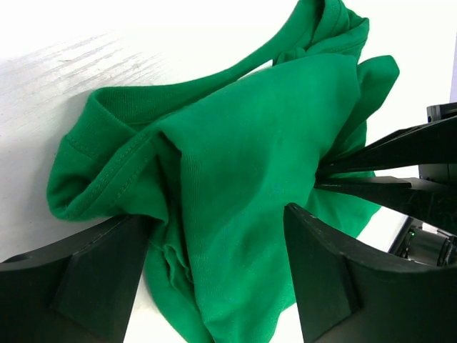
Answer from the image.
Within 2 in, is the end effector aimed at the cloth at x=208, y=155?
A: No
B: Yes
B

Measured only along the gripper's pointing direction, how far away from the fingertips is the cloth at x=208, y=155?
0.2 in

